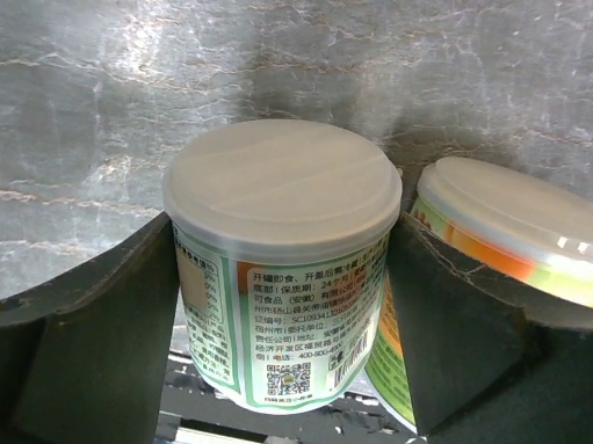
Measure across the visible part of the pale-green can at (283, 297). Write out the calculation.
Real size ~ 9.1 cm
Endpoints: (283, 119), (283, 414)
Apparent size = 414 - 119 = 295 px
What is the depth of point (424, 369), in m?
0.108
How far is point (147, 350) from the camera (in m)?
0.106
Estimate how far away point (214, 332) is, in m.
0.123
